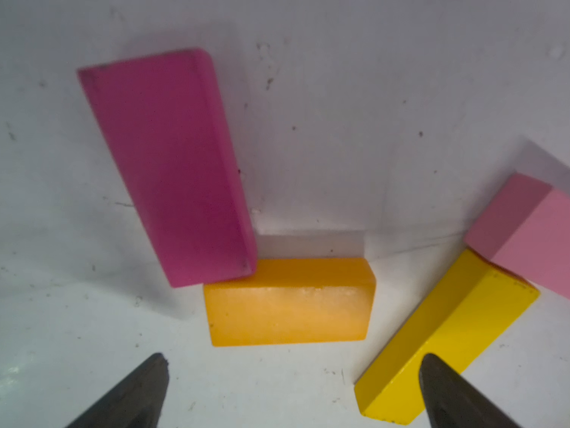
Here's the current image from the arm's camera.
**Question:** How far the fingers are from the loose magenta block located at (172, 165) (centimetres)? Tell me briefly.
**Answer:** It measures 8 centimeters.

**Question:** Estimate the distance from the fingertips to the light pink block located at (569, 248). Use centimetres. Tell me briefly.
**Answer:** Approximately 11 centimeters.

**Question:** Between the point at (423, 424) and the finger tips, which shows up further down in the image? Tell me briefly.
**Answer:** The point at (423, 424) is further down in the image.

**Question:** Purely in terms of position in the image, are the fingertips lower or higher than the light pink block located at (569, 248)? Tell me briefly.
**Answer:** In the image, the fingertips appear lower than the light pink block located at (569, 248).

